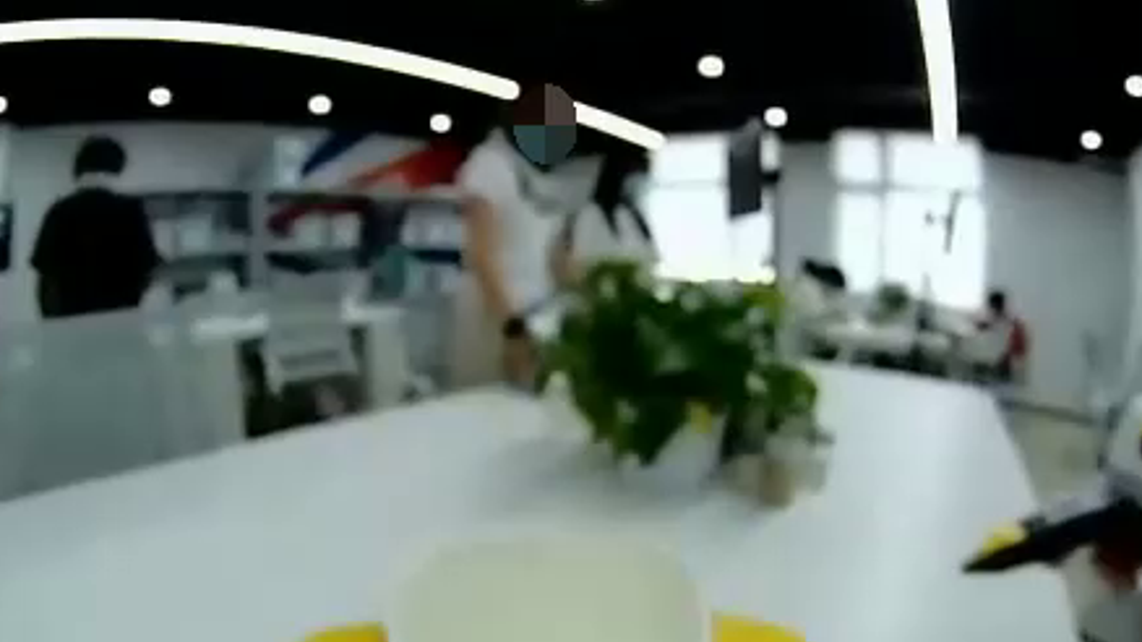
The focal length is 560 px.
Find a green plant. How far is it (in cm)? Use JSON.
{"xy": [655, 356], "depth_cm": 61.6}
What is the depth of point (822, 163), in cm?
468.3
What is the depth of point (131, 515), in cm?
59.8
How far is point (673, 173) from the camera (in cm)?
561.7
